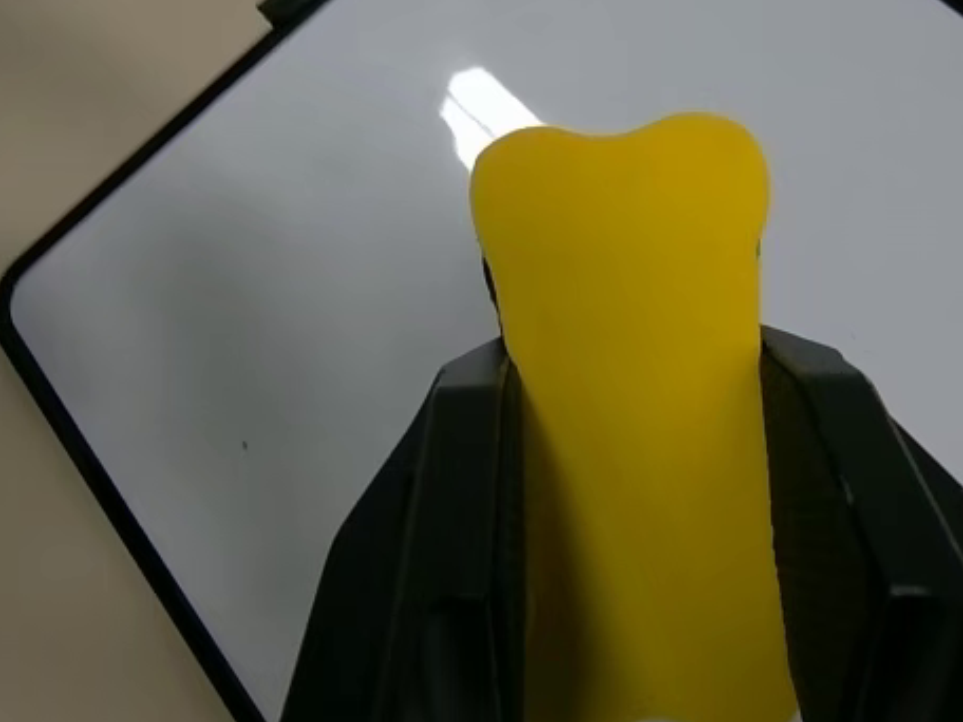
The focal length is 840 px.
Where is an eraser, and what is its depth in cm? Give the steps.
Pixel: (628, 482)
Edges: (616, 133), (647, 719)
Span in the image = sqrt((647 - 616)^2 + (719 - 133)^2) = 587 px
Physical span ≈ 6.4 cm
Distance = focal length * physical span / span in the image = 840 * 6.4 / 587 = 9.2 cm
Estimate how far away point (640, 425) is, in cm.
8.8
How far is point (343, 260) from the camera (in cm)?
17.3
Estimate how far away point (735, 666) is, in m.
0.084
